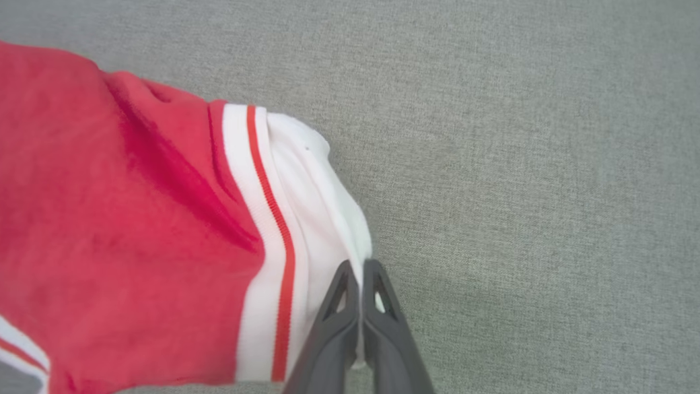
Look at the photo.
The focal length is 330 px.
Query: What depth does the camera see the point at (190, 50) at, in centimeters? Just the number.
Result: 21.3
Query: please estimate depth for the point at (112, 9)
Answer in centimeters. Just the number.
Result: 23.1
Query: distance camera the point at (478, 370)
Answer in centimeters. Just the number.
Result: 15.3
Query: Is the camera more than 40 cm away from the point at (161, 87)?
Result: nope
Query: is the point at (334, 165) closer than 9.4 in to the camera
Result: yep
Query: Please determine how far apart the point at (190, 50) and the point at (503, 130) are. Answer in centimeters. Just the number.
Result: 19.7
